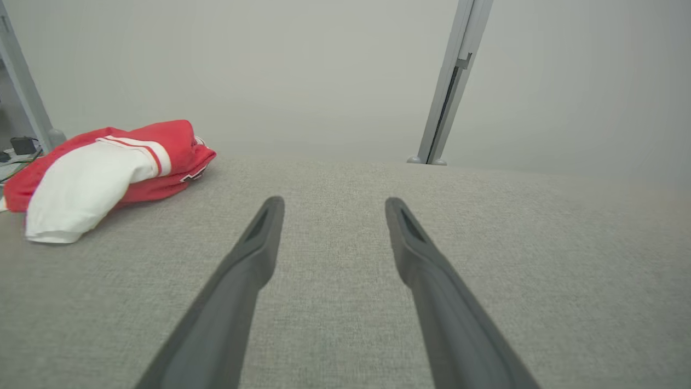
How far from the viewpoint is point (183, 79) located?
0.589 m

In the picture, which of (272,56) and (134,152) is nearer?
(134,152)

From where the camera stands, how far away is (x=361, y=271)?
0.215 m

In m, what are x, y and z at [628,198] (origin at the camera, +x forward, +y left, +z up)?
(0.381, -0.418, -0.006)

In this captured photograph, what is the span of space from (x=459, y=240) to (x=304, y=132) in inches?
19.72

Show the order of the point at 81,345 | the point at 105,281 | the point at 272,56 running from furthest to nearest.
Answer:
1. the point at 272,56
2. the point at 105,281
3. the point at 81,345

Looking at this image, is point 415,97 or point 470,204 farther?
point 415,97

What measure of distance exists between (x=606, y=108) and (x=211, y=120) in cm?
97.0

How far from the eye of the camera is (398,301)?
196 mm

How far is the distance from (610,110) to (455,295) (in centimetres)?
88.0

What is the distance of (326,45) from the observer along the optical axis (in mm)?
560

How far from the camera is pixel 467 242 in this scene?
0.254 m

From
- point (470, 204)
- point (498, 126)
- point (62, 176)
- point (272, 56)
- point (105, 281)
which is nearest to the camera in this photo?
point (105, 281)

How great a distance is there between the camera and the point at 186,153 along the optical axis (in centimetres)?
27.0

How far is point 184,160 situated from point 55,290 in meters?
0.143

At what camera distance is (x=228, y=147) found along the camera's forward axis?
68.2 centimetres

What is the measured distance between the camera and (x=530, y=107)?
63.7 cm

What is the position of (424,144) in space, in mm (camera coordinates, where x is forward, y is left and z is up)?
(691, -202, 129)

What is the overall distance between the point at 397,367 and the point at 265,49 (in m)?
0.610

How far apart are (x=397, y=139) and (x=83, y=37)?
2.428 feet

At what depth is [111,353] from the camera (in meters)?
0.152

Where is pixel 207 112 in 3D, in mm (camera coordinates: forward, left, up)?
(631, 329, 198)
